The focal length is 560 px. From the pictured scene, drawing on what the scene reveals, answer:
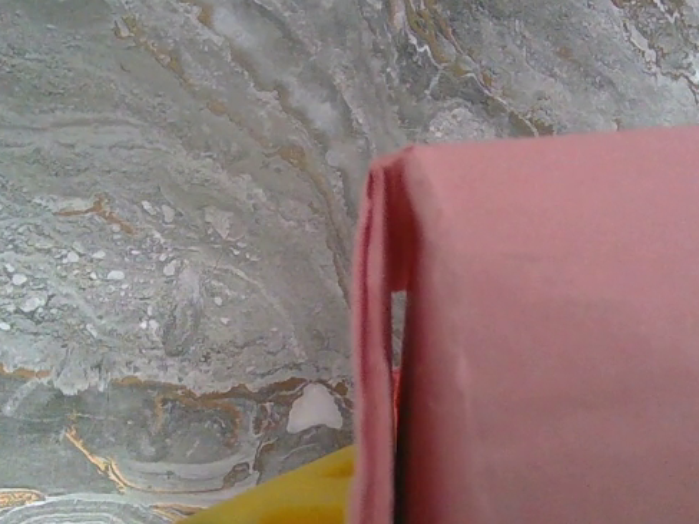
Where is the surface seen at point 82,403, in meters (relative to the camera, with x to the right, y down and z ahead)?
(-0.079, 0.042, 0.172)

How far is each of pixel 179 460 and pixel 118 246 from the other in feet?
0.234

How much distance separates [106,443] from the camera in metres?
0.176

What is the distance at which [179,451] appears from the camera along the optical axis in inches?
7.30

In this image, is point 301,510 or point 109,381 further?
point 109,381

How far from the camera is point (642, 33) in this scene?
0.270 metres

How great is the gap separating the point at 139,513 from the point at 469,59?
0.203 meters

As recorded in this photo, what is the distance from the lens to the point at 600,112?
261 millimetres

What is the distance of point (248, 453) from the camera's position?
0.641 feet

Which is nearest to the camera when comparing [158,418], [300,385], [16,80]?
[16,80]

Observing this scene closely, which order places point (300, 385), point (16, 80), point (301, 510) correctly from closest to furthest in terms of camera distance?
1. point (301, 510)
2. point (16, 80)
3. point (300, 385)

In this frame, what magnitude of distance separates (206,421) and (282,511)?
0.126 metres

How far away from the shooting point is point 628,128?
0.884 ft

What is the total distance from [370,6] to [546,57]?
3.49 inches

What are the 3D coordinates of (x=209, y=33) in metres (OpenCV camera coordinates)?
(-0.044, -0.072, 0.180)

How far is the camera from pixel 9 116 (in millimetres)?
159

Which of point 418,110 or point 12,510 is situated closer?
point 12,510

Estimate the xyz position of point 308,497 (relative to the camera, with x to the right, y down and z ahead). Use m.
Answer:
(-0.005, 0.030, 0.072)

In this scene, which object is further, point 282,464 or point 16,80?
point 282,464

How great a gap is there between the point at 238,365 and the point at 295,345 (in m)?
0.021

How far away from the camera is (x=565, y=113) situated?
0.821 feet

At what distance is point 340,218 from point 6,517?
0.443ft

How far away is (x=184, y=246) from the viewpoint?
0.182 meters
